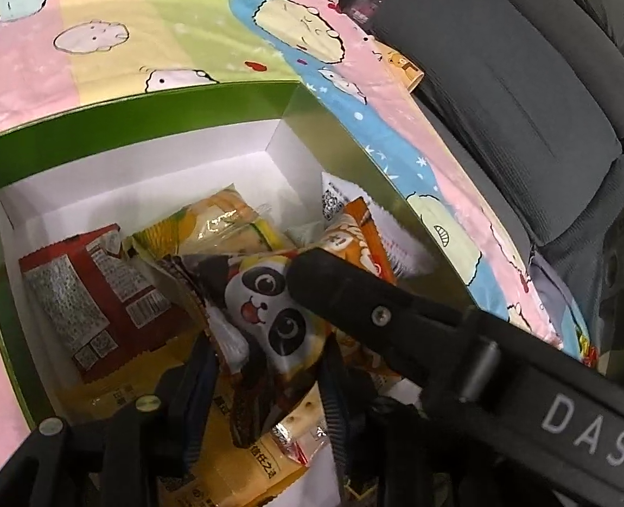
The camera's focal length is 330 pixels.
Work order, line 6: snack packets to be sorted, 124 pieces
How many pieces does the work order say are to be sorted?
The work order says 124 pieces are to be sorted.

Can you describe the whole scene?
A black gripper is reaching over an open box that holds a number of wrapped packets, one of them showing a cartoon panda. The box sits on a pastel cloth printed with cartoon characters. A dark grey chair is beside it.

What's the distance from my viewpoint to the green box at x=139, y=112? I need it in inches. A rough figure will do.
Approximately 6 in

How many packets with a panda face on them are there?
There is one packet with a panda face on it.

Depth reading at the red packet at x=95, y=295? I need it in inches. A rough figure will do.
Approximately 5 in

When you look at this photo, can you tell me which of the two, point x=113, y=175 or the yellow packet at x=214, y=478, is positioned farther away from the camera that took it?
Point x=113, y=175

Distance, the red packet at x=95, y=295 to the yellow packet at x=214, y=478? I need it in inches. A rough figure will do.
Approximately 4 in

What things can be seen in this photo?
There is an open box of snack packets, a colourful cartoon-print cloth, a dark grey chair and parts of a black gripper.

